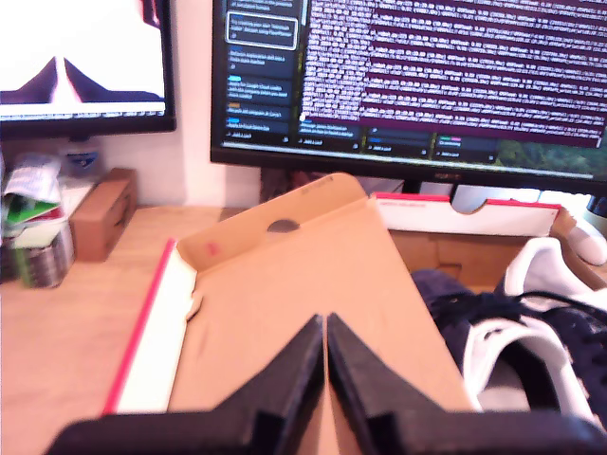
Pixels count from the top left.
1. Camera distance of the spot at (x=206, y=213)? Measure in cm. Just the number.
60.7
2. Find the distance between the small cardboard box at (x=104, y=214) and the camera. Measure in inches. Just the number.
18.3
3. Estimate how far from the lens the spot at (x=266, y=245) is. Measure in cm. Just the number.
45.9
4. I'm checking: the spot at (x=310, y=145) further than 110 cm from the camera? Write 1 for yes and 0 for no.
0
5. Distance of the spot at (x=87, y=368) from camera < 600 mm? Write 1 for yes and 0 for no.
1
